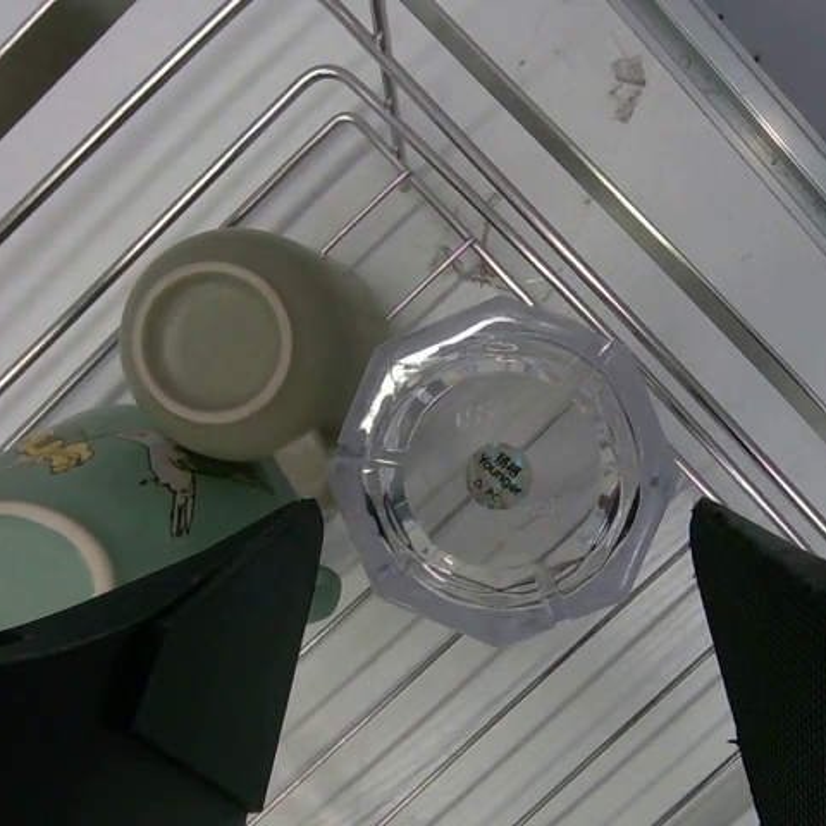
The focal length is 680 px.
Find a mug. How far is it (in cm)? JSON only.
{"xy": [250, 336], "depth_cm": 16.5}
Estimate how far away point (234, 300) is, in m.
0.165
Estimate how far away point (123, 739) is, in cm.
7.4
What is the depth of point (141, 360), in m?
0.165
